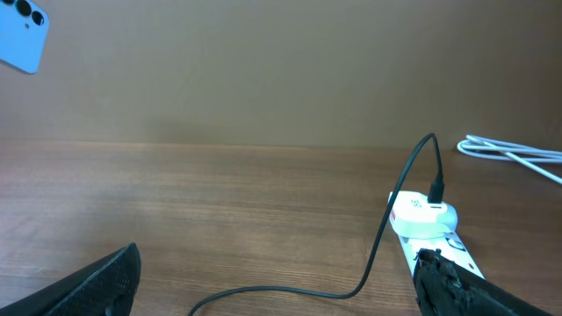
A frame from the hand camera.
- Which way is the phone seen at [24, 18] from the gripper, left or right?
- left
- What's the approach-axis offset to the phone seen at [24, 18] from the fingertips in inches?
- 8.8 in
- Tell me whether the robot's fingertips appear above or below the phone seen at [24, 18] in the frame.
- below
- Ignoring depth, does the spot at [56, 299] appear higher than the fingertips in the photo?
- no
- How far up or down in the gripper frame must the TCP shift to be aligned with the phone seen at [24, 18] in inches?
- 3.1 in up
